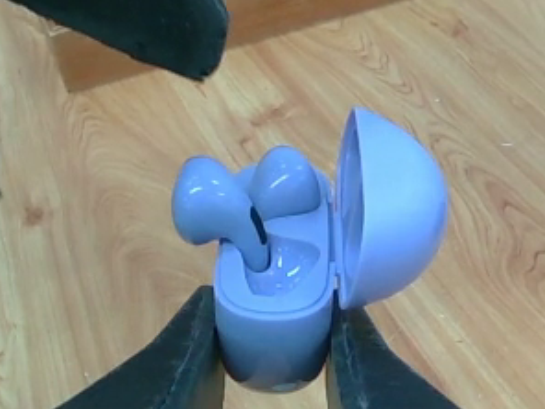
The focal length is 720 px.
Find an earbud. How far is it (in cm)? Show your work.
Pixel: (214, 209)
Edge pixels: (174, 188), (263, 228)
Size in pixels = √((263 − 174)² + (228 − 188)²) = 98 px
Actual size ≈ 1.7 cm
Depth = focal length × actual size / size in pixels = 720 × 1.7 / 98 = 12.5 cm
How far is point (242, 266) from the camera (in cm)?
12.2
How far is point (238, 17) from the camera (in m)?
0.552
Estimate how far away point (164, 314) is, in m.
0.381
